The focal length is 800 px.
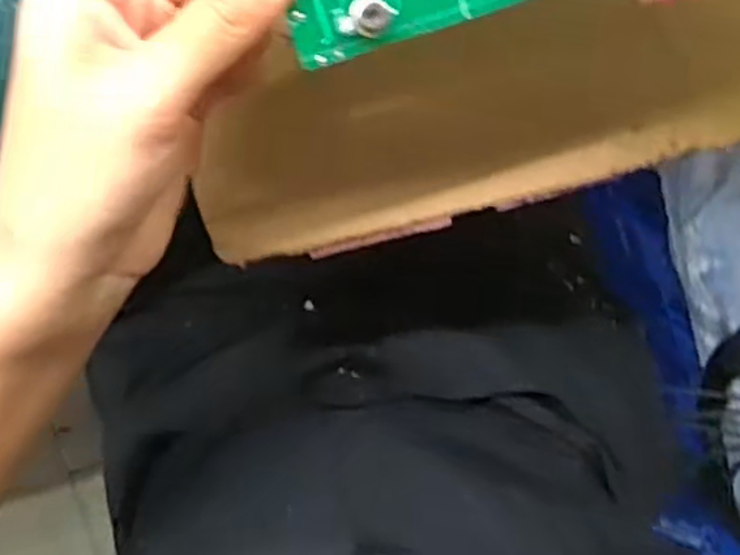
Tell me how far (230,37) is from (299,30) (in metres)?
0.02

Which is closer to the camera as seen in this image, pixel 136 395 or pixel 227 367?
pixel 227 367

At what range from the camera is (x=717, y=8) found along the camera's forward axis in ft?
0.97

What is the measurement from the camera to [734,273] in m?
0.71

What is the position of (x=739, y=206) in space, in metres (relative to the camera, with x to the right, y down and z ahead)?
(0.317, -0.066, 0.694)

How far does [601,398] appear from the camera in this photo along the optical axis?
1.647ft

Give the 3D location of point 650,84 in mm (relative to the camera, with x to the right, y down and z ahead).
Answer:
(109, -77, 305)

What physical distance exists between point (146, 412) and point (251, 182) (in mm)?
287

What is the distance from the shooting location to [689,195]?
696mm

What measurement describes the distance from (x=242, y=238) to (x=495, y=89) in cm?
11.7

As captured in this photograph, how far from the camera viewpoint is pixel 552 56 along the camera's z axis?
316 millimetres

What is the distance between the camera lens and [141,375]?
0.55 m

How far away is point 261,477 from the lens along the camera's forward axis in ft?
1.39

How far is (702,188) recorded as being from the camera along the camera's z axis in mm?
693

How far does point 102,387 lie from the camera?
0.56m

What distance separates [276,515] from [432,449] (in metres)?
0.08

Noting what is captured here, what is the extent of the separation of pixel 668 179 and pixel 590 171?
43.0 centimetres

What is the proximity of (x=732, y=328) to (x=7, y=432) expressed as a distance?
0.64 metres

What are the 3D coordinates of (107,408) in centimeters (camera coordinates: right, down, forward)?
(-17.6, 8.1, 56.4)
